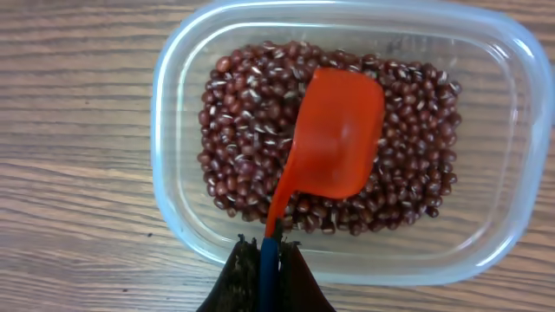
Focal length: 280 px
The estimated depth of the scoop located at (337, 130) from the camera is 125 millimeters.
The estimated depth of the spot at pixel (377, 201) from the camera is 149 millimeters.
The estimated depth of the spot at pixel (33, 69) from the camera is 188 millimeters.
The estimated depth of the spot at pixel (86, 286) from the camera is 215 millimeters.
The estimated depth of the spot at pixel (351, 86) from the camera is 128 millimeters.
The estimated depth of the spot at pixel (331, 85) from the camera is 128 millimeters.
